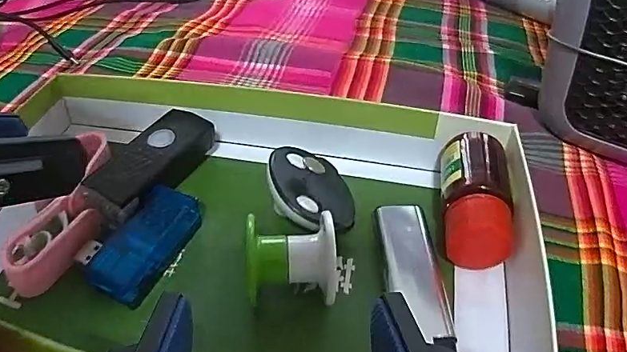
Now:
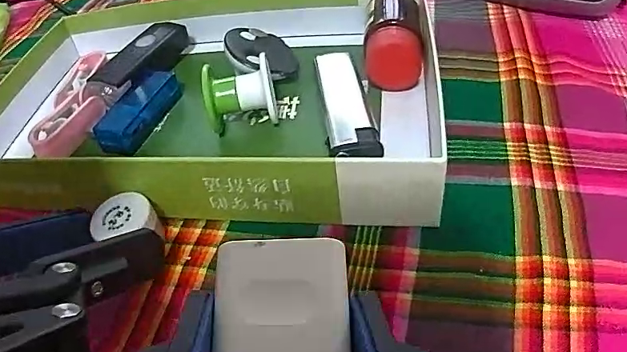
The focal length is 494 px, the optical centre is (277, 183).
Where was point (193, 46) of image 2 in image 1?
[218, 146]
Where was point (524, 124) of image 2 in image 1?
[605, 329]
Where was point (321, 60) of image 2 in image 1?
[385, 212]
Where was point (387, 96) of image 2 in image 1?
[460, 274]
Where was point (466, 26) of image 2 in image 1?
[542, 175]
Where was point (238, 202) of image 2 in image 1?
out of view
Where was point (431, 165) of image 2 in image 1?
out of view
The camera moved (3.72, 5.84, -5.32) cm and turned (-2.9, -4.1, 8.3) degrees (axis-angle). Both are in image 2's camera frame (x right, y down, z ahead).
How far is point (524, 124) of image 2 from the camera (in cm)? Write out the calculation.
Same point in image 1: (605, 329)
Lens distortion: too large to triangulate
Estimated depth ≈ 20.8 cm
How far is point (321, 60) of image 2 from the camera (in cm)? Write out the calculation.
Same point in image 1: (385, 212)
Lens distortion: small
Corrected for the turn = (385, 212) rotated by (2.9, 4.1, -8.3) degrees = (424, 169)
Disparity in y = 169 - 60 = 109 px
Pixels from centre = 169 - 183 = -14 px
Depth = (focal length * move down - pixels from centre * move ahead) / disparity = (494 * 5.84 - (-14) * (-5.32)) / 109 = (2884.96 - 74.48) / 109 = 2810.48 / 109 = 25.8 cm
